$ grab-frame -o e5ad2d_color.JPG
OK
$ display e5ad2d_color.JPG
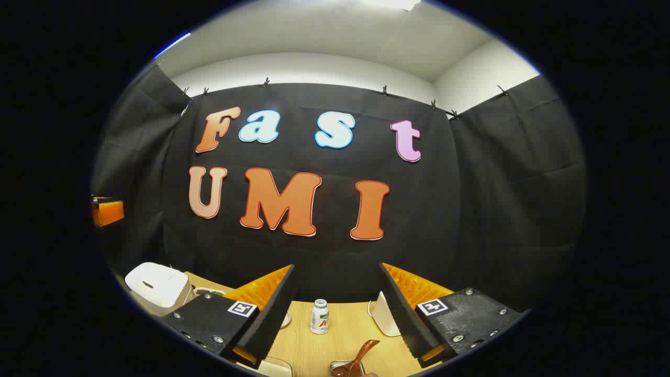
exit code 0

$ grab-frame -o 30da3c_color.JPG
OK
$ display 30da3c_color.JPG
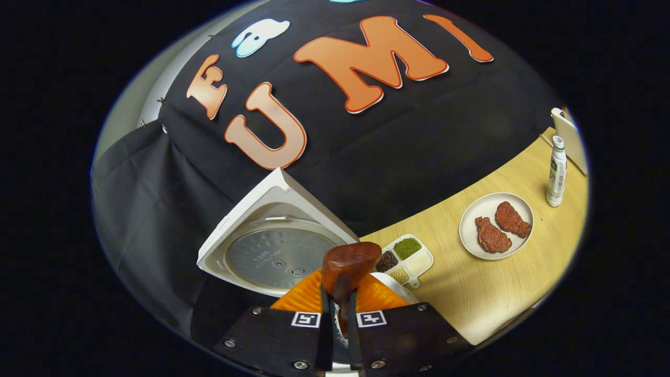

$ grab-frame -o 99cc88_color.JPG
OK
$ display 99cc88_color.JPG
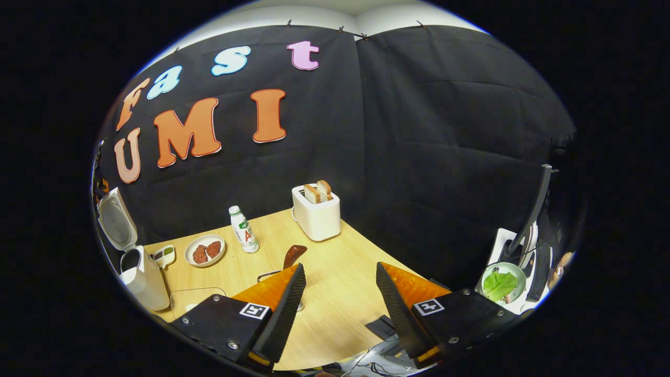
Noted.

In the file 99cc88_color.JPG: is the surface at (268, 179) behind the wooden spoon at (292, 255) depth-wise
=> Yes.
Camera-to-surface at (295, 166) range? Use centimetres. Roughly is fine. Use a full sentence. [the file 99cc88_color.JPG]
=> The range from the camera to the surface at (295, 166) is 76 cm.
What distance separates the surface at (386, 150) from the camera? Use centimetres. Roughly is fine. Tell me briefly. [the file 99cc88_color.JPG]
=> The depth of the surface at (386, 150) is 78 cm.
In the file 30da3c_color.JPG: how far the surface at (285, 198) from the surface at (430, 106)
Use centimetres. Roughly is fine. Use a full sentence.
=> The segment joining the surface at (285, 198) and the surface at (430, 106) has a length of 51 cm.
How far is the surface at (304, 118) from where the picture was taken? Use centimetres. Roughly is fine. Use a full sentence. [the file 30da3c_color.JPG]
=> The distance from the camera to the surface at (304, 118) is 44 cm.
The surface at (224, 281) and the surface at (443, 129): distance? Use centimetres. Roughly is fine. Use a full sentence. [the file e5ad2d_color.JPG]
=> The real-world distance between the surface at (224, 281) and the surface at (443, 129) is approximately 168 cm.
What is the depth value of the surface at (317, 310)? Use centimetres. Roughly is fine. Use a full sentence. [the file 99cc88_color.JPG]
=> The surface at (317, 310) has a depth from the camera of 28 cm.
